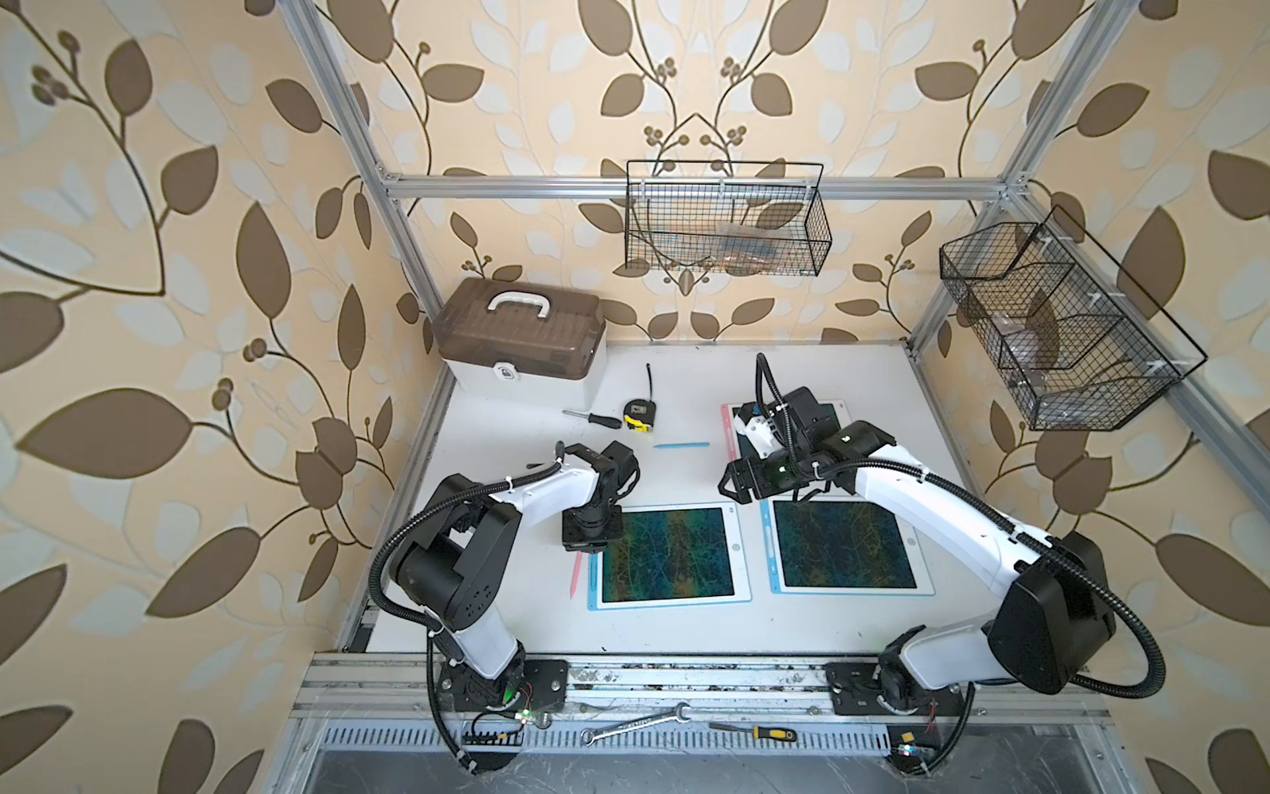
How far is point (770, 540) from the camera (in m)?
0.913
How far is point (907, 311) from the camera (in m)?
1.189
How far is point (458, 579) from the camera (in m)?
0.468
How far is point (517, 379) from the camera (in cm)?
100.3
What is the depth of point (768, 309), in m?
1.192
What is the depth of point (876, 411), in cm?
109.9
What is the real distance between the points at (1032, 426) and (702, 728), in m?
0.649
